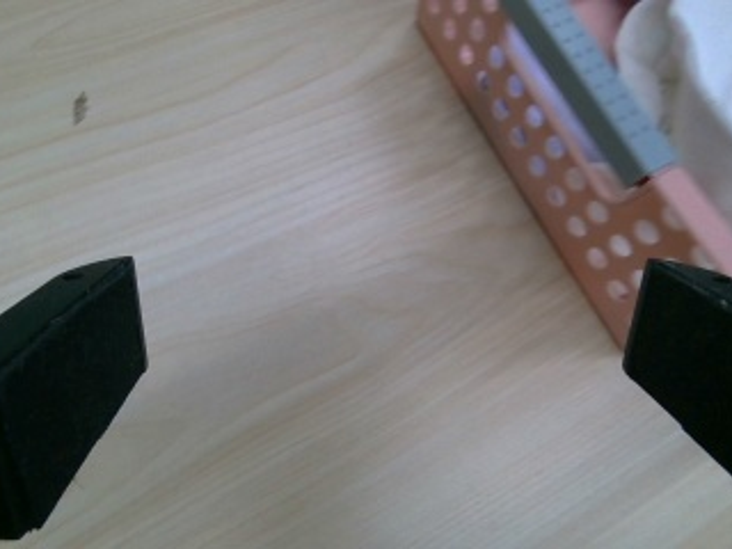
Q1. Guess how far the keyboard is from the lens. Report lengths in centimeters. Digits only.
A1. Keyboard not found.

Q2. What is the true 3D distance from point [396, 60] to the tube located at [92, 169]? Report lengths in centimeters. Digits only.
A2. Not found.

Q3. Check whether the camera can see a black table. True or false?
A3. False.

Q4. Where along the depth axis is point [376, 380], counting from the camera? Report lengths in centimeters. Digits only.
A4. 20.0

Q5. camera to the white cloth distance pls
Report lengths in centimeters. Digits only.
A5. 22.4

